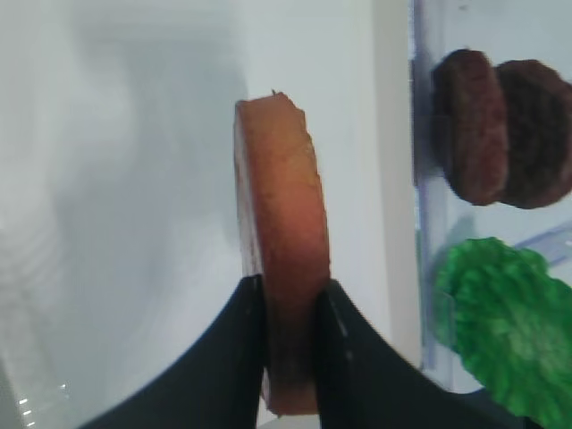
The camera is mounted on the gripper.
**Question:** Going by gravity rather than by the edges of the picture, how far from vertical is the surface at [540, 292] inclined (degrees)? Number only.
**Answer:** 29

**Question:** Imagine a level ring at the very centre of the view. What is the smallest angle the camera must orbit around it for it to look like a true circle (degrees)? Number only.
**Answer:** 27

